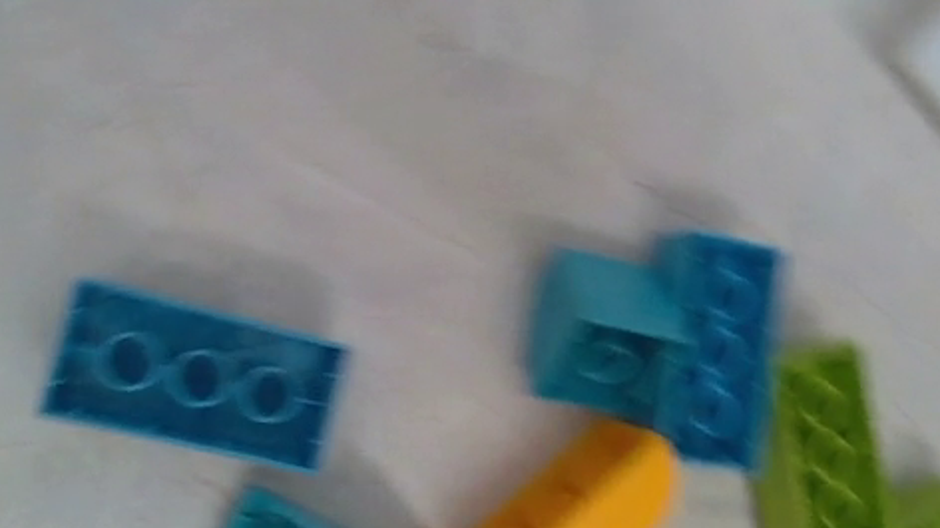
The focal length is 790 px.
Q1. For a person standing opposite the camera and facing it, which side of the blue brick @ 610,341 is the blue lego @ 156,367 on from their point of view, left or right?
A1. right

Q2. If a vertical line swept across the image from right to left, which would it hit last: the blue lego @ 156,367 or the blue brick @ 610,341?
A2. the blue lego

